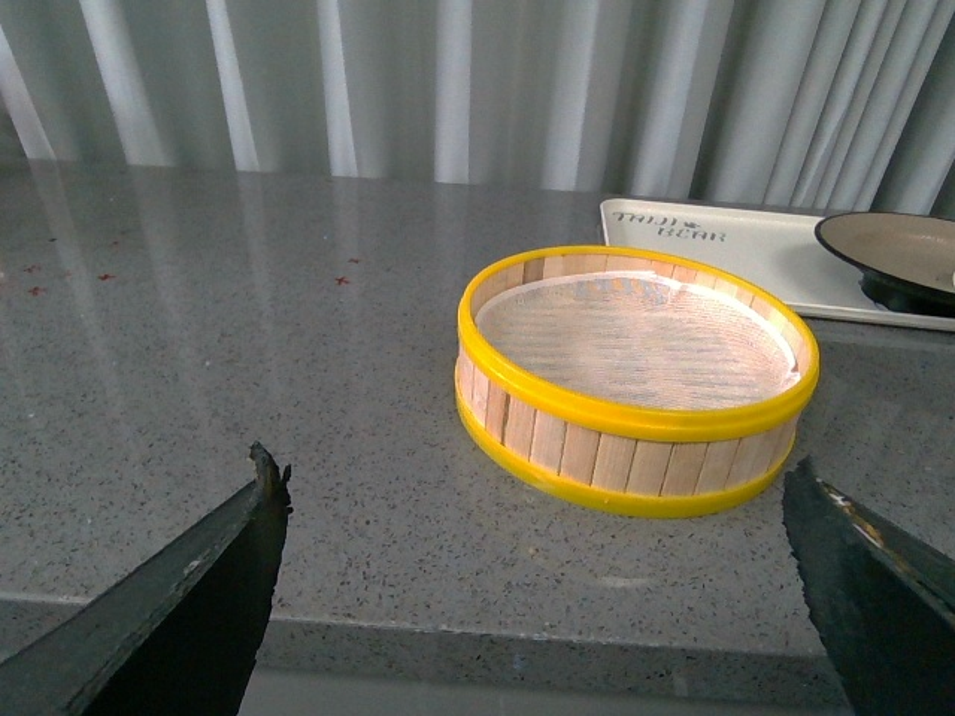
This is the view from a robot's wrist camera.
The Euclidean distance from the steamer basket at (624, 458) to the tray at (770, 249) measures 49.5 cm.
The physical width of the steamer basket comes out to 18.5 cm.
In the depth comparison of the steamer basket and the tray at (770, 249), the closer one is the steamer basket.
